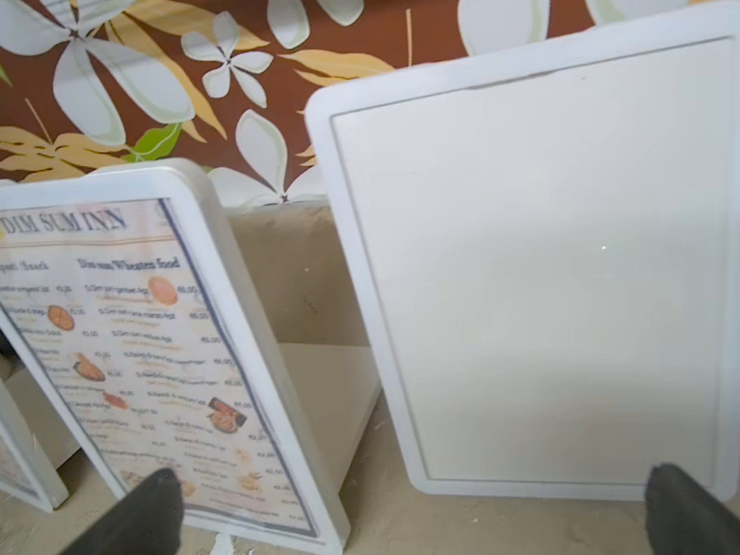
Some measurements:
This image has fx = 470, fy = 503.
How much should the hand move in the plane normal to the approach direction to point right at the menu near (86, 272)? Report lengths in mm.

150 millimetres to the left; 25 millimetres down

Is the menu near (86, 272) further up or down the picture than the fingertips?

up

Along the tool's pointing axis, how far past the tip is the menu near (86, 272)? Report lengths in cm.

11.9 centimetres

